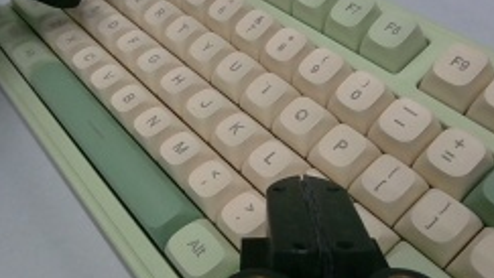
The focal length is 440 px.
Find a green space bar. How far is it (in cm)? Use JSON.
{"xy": [155, 199], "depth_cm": 15.1}
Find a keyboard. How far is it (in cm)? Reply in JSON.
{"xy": [230, 76], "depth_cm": 17.1}
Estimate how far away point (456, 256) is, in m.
0.122
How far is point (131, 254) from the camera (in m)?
0.149
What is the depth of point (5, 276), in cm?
17.9
